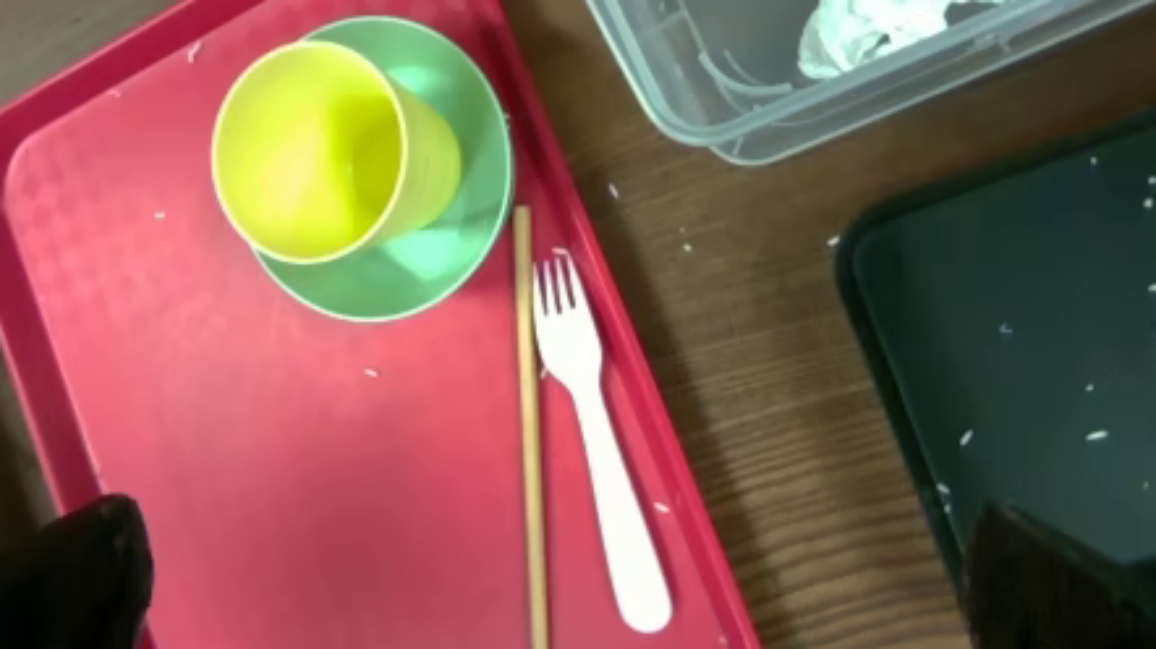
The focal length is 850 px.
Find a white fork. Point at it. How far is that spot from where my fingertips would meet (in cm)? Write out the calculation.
Where the fingertips would meet: at (552, 540), depth ≈ 9.5 cm
White fork: at (571, 349), depth ≈ 35.2 cm
Ahead = object depth - fingertip depth = 35.2 - 9.5 = 25.7 cm
Right of the fingertips ≈ 0.7 cm
Down from the fingertips ≈ 1.5 cm
Straight-line distance = √(ahead² + right² + down²) = √(25.7² + 0.7² + 1.5²) = 25.8 cm
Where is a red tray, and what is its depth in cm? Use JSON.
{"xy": [320, 477], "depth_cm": 39.2}
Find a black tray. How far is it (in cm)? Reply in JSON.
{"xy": [1000, 268], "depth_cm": 32.1}
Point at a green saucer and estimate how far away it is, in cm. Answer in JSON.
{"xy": [391, 281], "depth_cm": 33.9}
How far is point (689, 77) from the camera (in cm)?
34.4
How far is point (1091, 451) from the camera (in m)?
0.313
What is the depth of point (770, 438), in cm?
34.4
